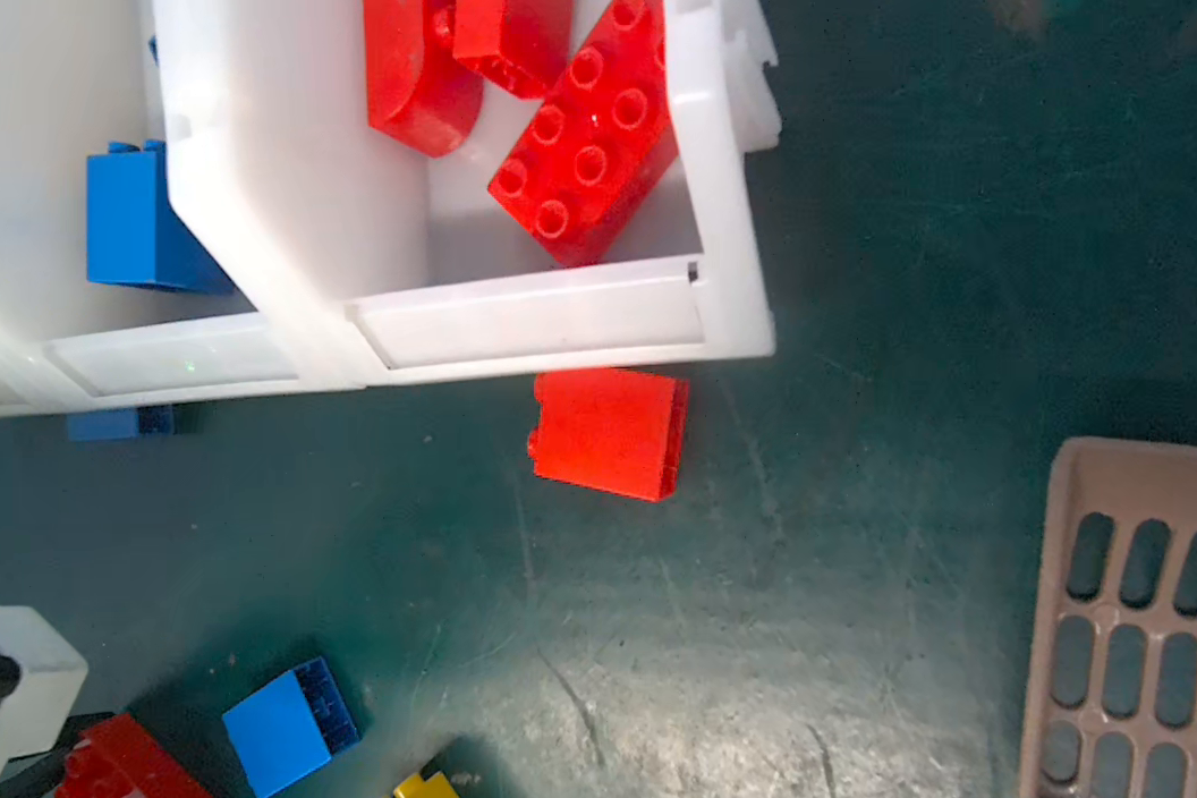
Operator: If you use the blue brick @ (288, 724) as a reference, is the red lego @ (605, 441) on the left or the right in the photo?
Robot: Right
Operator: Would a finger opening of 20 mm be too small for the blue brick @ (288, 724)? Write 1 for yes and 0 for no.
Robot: 1
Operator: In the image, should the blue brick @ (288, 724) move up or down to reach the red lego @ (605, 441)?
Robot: Up
